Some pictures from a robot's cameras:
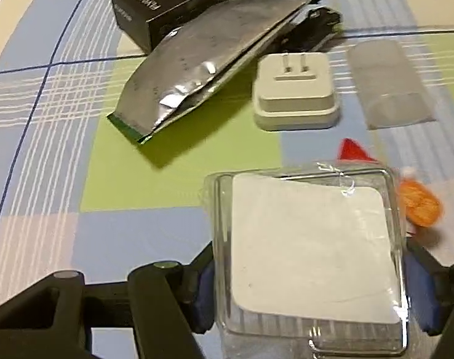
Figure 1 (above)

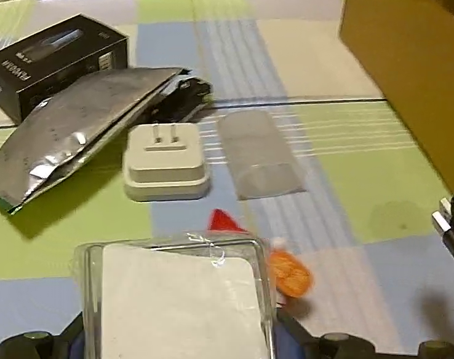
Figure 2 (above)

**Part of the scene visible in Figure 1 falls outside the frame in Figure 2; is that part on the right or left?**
left

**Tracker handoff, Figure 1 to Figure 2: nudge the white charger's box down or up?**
down

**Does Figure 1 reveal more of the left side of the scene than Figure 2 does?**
yes

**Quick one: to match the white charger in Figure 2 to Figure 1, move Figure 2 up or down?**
up

